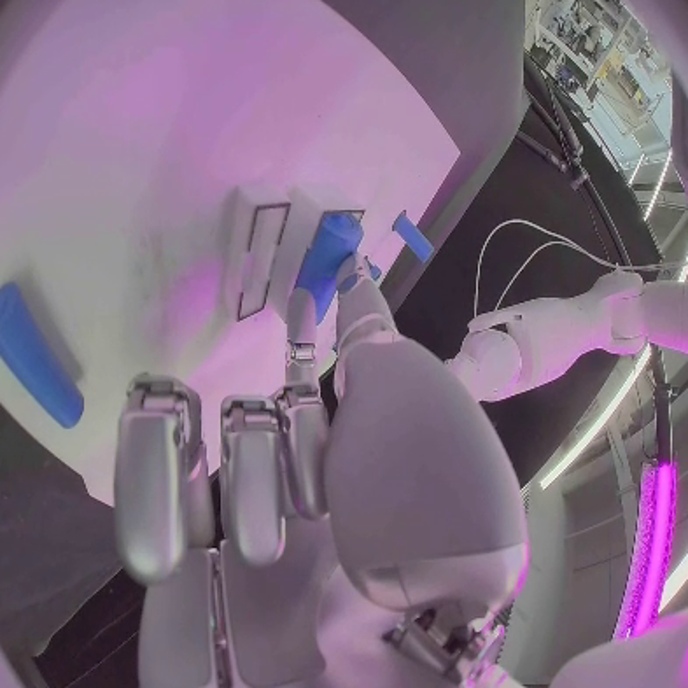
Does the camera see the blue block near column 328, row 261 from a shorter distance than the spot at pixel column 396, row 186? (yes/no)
Yes
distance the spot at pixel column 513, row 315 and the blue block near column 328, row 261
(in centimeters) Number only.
32.5
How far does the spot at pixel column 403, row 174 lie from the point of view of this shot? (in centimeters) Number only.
17.7
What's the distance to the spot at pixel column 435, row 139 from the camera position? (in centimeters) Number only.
17.5
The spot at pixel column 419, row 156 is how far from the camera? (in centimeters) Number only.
17.7
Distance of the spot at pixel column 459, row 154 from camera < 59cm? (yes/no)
Yes
